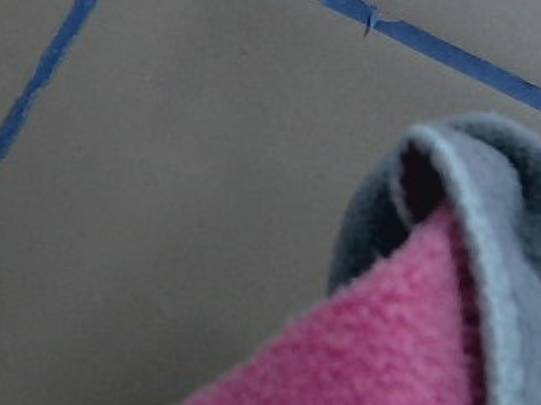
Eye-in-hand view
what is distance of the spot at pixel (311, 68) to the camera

roughly 0.36 metres

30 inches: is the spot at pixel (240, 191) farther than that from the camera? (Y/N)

N

